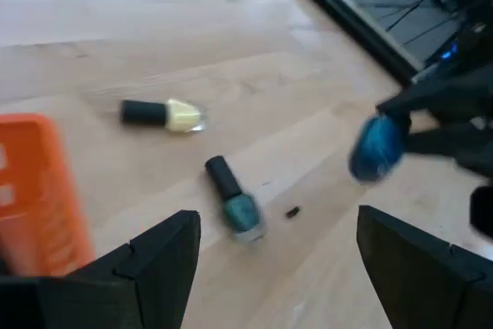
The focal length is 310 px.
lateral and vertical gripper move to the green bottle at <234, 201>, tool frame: 2.0cm left; 3.6cm down
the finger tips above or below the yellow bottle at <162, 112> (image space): below
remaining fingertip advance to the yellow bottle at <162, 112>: 11.7cm
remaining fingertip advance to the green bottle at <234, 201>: 8.2cm
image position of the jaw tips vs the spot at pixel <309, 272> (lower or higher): higher
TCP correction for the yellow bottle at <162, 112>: 7.2cm left; 1.5cm up
